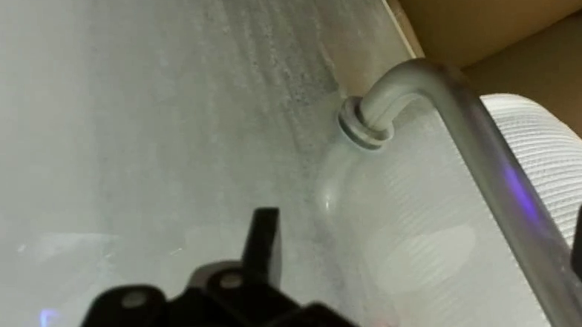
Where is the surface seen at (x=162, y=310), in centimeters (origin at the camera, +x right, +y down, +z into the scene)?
(-2.5, 2.9, 11.0)

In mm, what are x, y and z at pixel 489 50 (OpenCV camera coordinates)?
(368, -210, 988)

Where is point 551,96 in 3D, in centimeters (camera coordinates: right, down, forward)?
(48.2, -12.5, 97.9)

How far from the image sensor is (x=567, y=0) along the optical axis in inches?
36.55

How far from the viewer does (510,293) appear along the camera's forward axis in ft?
1.77

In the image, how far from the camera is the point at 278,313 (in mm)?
102

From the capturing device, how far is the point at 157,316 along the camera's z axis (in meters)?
0.11

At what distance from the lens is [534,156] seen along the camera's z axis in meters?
0.63

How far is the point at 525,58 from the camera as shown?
1.01 meters

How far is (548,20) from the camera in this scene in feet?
3.16

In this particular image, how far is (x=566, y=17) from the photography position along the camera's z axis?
38.74 inches

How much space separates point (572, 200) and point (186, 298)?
561 mm

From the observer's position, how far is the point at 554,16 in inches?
37.74
